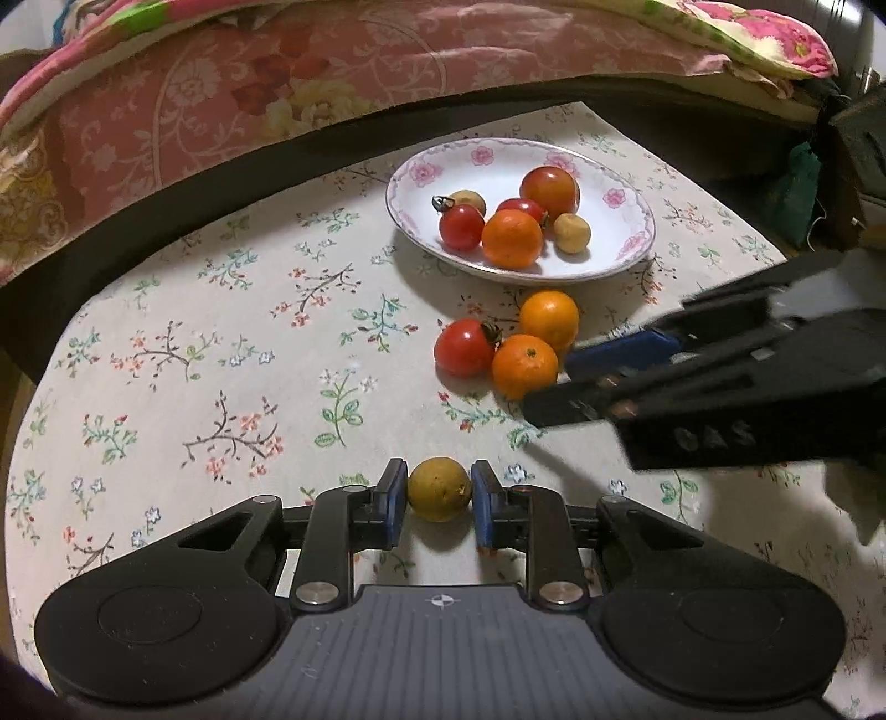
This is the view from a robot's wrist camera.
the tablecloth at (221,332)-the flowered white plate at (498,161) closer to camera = tablecloth
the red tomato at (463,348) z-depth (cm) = 18.9
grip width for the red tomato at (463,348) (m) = 0.029
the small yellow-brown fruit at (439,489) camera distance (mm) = 144
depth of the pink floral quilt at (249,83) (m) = 0.228
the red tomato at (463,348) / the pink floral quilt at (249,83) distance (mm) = 260
